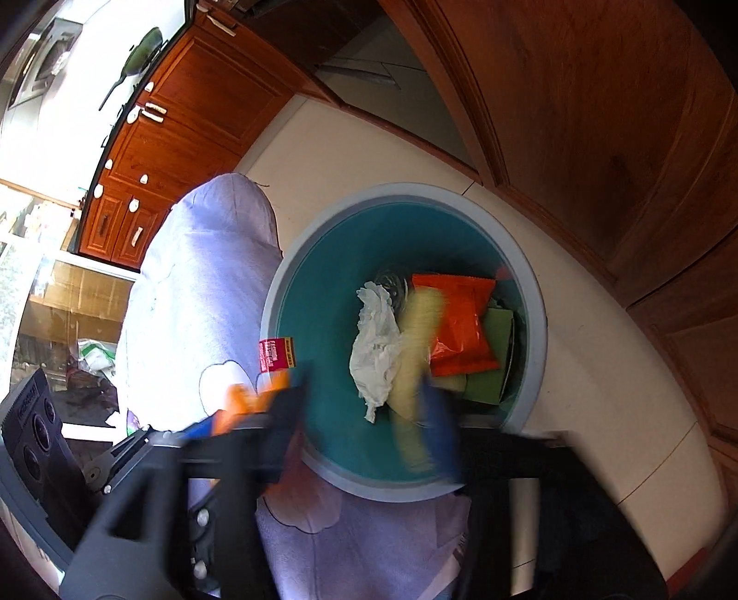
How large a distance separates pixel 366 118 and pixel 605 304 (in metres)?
0.79

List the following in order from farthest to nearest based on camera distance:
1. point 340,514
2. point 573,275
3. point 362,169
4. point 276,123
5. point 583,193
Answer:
point 276,123 > point 362,169 > point 573,275 > point 583,193 > point 340,514

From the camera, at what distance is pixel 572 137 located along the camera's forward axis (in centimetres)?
18.5

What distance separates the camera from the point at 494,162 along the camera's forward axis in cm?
39.3

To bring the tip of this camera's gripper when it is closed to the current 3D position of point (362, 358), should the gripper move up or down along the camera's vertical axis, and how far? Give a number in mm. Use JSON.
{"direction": "down", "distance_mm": 24}

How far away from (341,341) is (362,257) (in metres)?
0.10

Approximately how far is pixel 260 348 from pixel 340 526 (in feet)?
0.58

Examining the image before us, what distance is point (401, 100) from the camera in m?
0.45

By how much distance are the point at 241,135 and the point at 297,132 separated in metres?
0.30

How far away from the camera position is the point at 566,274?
0.46 m

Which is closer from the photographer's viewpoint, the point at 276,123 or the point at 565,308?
the point at 565,308

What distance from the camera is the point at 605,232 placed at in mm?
260

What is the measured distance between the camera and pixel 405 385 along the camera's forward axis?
10.18 inches

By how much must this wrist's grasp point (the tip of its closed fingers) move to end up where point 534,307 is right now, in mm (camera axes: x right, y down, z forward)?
(91, -31, 5)

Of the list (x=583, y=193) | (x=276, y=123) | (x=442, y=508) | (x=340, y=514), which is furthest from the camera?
(x=276, y=123)

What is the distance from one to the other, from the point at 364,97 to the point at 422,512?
804mm

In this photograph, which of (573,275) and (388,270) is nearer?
(388,270)

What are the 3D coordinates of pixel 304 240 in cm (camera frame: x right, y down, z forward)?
(-5.3, -5.0, 24.7)

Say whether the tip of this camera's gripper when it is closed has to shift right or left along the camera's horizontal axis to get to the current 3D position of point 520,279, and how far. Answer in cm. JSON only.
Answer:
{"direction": "right", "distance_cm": 8.6}

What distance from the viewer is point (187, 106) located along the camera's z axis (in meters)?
0.85

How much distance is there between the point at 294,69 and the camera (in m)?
0.66

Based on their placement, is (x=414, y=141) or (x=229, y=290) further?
(x=414, y=141)

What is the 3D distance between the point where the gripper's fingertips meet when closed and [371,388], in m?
0.15

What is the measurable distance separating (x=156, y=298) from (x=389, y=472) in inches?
15.32

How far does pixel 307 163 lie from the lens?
980 mm

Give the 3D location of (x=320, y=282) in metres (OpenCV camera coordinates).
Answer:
(-0.044, -0.014, 0.283)

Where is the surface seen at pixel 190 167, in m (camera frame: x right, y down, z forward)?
(-0.829, -0.617, 1.076)
